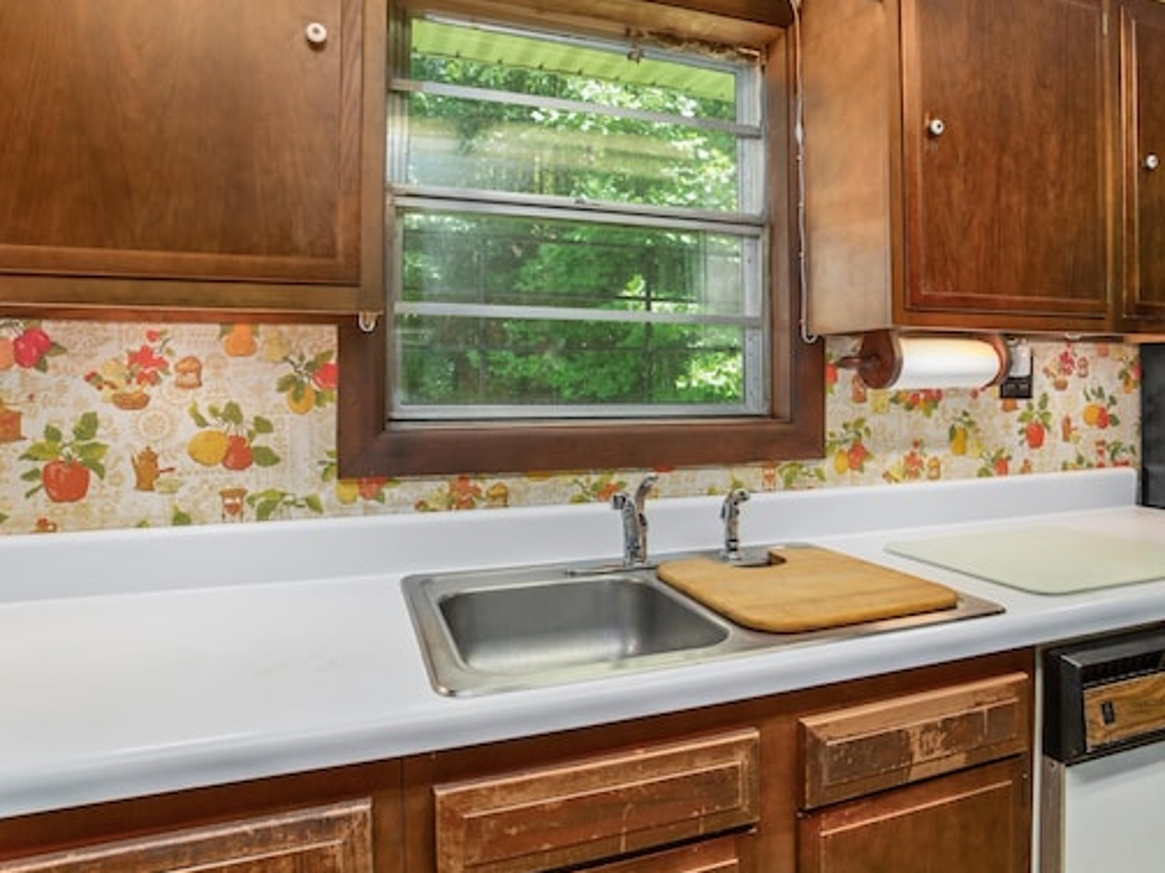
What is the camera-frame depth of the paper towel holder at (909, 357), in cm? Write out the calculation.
Opposite edges: (832, 361), (1008, 361)
True size across the view ≈ 38.3 cm
Apparent size = 1008 - 832 = 176 px
Focal length ≈ 760 px
Distance = focal length × true size / apparent size = 760 × 38.3 / 176 = 165.4 cm
